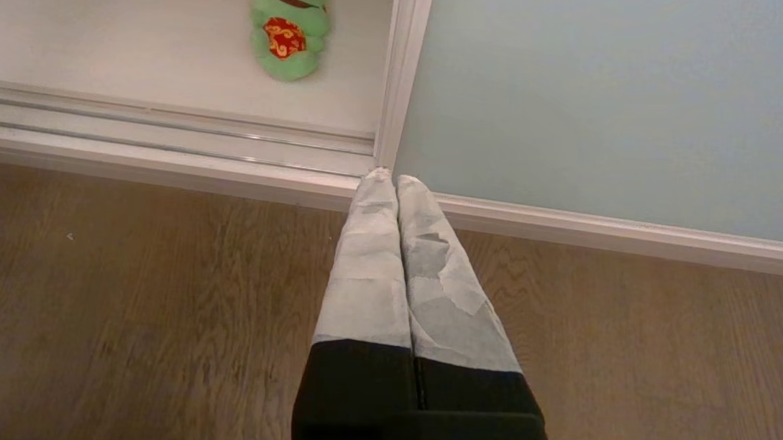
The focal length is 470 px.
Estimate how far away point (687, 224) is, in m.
0.663
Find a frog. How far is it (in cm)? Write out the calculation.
Position in the image: (291, 23)
Edges: (250, 17), (324, 37)
Size in the image = √((324 − 250)² + (37 − 17)²) = 77 px
True size ≈ 11.9 cm
Depth = focal length × true size ÷ size in the image = 470 × 11.9 ÷ 77 = 72.6 cm
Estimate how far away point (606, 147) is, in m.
0.527
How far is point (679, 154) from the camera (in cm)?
52.4
